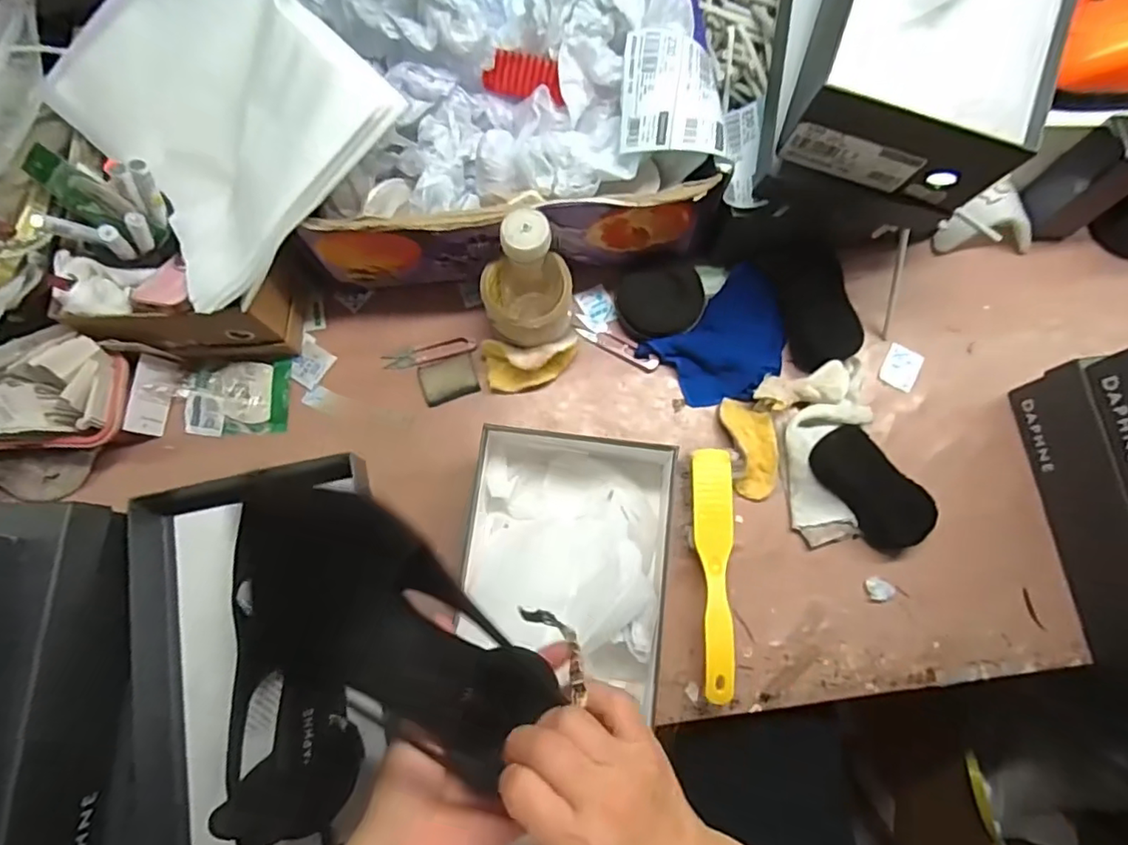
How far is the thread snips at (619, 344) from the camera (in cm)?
63.3
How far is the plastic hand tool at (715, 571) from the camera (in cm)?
55.8
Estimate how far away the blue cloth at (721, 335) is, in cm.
61.8
